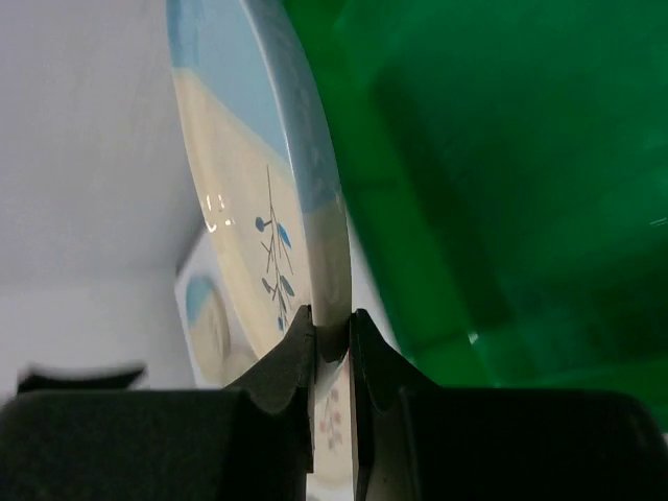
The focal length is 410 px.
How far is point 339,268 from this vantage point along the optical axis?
0.393 feet

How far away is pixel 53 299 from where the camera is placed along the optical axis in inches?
36.48

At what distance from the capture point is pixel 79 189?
61.5cm

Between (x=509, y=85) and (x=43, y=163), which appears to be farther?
(x=43, y=163)

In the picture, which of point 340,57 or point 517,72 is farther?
point 340,57

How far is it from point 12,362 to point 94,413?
1074mm

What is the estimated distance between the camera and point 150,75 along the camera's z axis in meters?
0.472

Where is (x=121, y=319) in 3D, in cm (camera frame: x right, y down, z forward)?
(-52.8, 15.4, 97.8)

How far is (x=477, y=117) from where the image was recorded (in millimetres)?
264

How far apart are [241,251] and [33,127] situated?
41.9 cm

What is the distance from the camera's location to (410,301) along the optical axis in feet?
0.924

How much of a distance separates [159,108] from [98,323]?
647 mm

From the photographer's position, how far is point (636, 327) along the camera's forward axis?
0.671 ft

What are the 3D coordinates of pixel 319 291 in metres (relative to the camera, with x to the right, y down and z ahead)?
(-0.006, 0.011, 0.120)

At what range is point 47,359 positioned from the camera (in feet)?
2.878

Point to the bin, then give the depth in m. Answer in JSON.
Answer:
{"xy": [501, 157], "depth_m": 0.254}

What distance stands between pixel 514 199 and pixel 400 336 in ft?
0.364

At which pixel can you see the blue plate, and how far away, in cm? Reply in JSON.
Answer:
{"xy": [261, 167], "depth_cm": 19.0}
